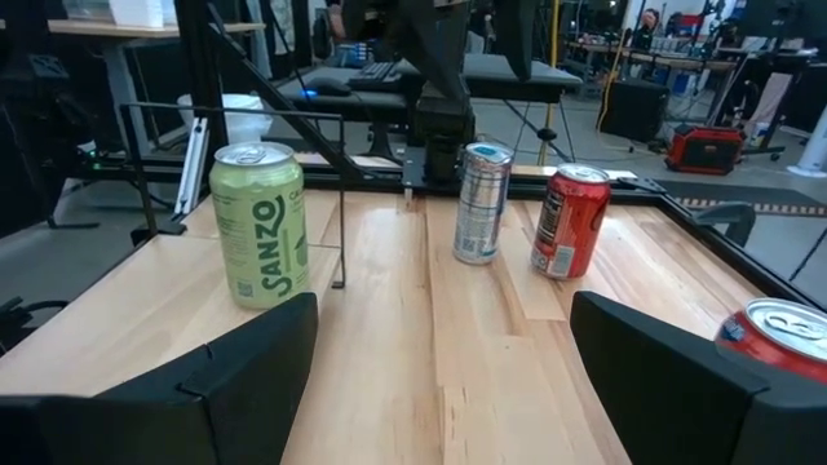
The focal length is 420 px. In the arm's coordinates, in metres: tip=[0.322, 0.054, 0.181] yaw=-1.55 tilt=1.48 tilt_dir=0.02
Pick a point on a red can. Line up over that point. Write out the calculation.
Red can: at (779, 331)
Spot straight below the gripper: below the picture
Gap right in the picture ≈ 0.195 m
Gap up in the picture ≈ 0.092 m
Picture right, in the arm's axes = (cos(yaw), sin(yaw)) = (cos(-1.55), sin(-1.55)) = (0.021, -1.000)
Picture up, in the arm's axes = (-sin(yaw), cos(yaw)) = (1.000, 0.021)
Move = gap right × picture right + gap up × picture up = 0.195 × (0.021, -1.000) + 0.092 × (1.000, 0.021) = (0.096, -0.193) m
Goal = tip + move = (0.322, 0.054) + (0.096, -0.193) = (0.418, -0.139) m
Length of the move = √(0.096² + (-0.193)²) = 0.216 m
Already lined up (within 0.02 m)? 0.216 ≥ 0.02, so no
